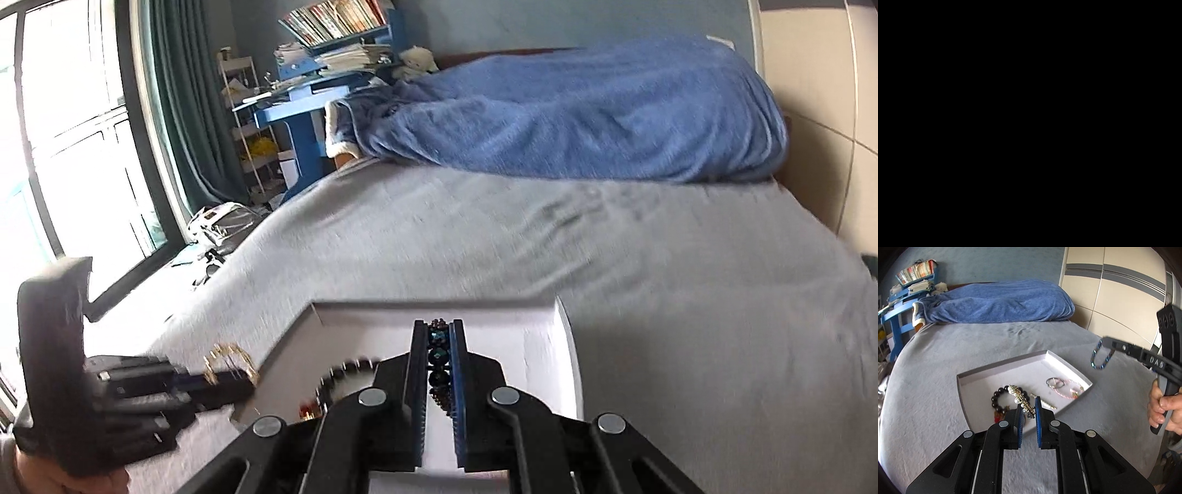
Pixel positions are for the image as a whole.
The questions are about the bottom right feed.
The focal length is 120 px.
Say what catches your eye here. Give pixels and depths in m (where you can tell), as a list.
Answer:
- blue beaded bracelet (1100,358)
- tray (1070,371): 0.336 m
- blue desk (895,312)
- pink cord bracelet (1070,392)
- gold-and-pearl bracelet (1019,397)
- rumpled blue blanket (999,304): 0.747 m

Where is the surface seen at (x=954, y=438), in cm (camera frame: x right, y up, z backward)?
(-14.1, -12.2, -15.7)

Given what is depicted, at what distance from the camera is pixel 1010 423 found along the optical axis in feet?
0.270

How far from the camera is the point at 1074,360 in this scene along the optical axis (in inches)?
17.32

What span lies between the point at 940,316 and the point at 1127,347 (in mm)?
960

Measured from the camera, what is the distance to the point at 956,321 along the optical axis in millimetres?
656

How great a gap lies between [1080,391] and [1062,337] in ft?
1.376

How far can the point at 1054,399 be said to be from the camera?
0.882ft

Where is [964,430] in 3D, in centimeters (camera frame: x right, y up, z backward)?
(-12.5, -11.0, -17.6)

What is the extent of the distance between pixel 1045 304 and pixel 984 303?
1.588 feet

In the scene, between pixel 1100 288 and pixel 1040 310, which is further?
pixel 1100 288

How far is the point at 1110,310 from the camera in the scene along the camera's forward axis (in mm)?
1017

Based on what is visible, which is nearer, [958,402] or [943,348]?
[958,402]

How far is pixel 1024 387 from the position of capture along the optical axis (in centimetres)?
28.9

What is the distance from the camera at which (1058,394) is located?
0.929 feet

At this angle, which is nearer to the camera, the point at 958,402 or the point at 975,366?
the point at 958,402

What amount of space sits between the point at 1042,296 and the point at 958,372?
91.5 centimetres

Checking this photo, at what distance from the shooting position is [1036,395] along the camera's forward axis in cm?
27.5
